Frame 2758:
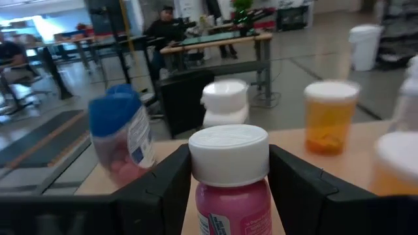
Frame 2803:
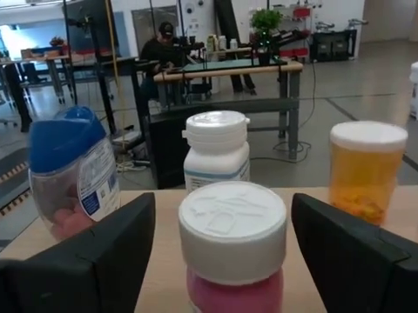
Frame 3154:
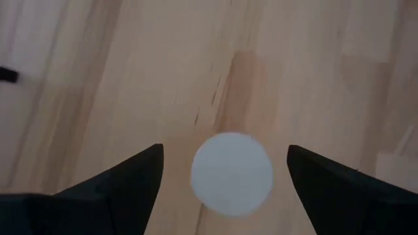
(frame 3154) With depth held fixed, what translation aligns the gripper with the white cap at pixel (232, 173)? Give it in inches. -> right: 0.0 inches, down: 0.2 inches
